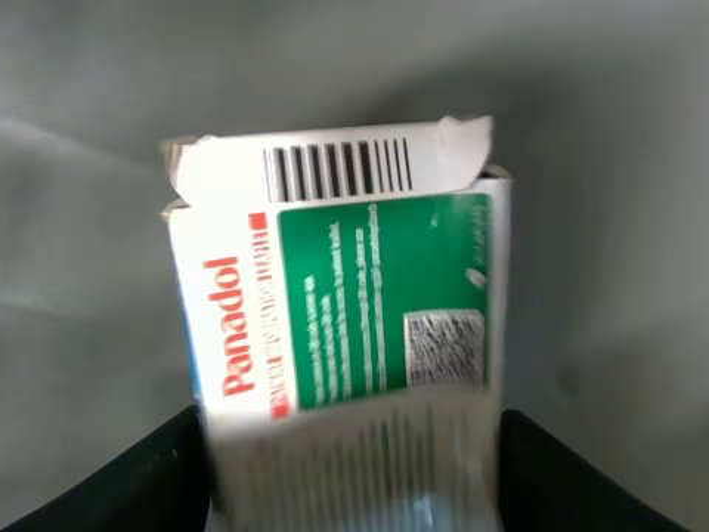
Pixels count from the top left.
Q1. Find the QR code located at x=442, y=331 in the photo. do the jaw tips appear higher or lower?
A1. Lower.

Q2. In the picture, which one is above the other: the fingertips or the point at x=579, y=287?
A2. The point at x=579, y=287.

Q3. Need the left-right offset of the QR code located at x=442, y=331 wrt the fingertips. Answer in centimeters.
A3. 1.6 centimeters right.

